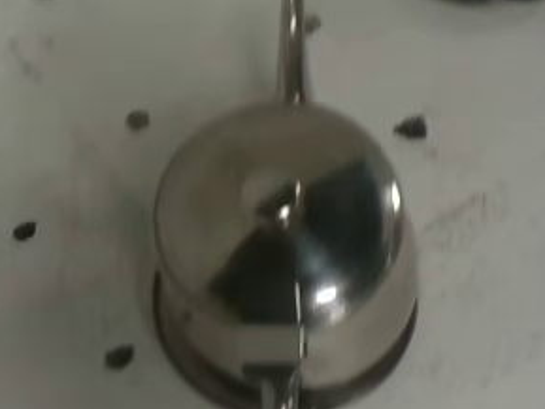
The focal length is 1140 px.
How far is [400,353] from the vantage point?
1.327ft

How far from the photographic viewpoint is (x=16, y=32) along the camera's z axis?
18.54 inches

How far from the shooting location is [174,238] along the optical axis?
334mm

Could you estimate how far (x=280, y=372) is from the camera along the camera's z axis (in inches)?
12.93

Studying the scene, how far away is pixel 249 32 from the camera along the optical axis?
460 millimetres

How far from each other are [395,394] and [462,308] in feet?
0.129

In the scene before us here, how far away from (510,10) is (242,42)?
0.104 meters

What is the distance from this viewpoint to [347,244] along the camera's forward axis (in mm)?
327

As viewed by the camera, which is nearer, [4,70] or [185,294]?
[185,294]

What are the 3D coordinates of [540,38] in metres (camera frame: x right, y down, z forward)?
(0.102, -0.063, 0.449)

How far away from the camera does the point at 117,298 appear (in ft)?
1.395

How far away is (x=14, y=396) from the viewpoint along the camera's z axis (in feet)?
1.362

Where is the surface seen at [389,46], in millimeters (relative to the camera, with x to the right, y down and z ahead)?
(45, -62, 452)

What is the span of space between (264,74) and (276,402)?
0.158 m

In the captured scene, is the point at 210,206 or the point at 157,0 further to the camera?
the point at 157,0

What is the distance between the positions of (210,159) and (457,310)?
0.122m

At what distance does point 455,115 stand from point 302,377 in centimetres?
13.4

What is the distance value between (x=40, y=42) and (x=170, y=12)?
0.056m

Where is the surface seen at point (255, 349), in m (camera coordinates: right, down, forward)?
(-0.005, 0.041, 0.324)

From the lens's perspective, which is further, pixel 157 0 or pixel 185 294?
pixel 157 0

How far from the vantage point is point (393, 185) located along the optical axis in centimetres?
34.3
